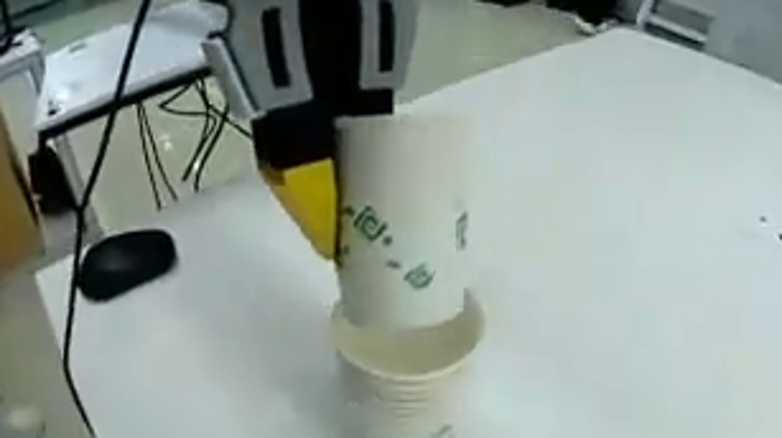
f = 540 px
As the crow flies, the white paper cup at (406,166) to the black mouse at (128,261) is 347 millimeters.
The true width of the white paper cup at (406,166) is 50 millimeters.
